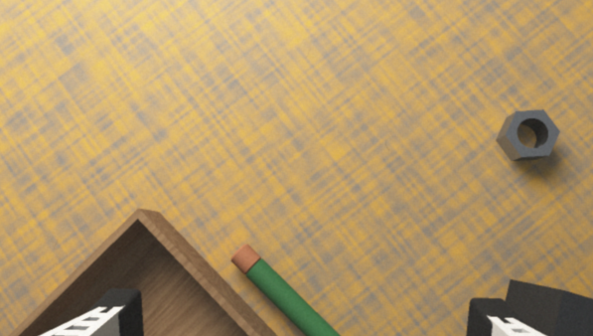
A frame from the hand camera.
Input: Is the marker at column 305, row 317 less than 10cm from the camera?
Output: No
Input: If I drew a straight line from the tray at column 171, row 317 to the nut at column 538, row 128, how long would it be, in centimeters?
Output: 23.2cm
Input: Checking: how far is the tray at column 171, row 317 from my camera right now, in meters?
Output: 0.246m
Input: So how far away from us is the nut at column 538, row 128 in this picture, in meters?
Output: 0.251m
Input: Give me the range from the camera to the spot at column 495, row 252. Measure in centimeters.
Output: 24.8cm
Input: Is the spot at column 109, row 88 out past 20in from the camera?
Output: No
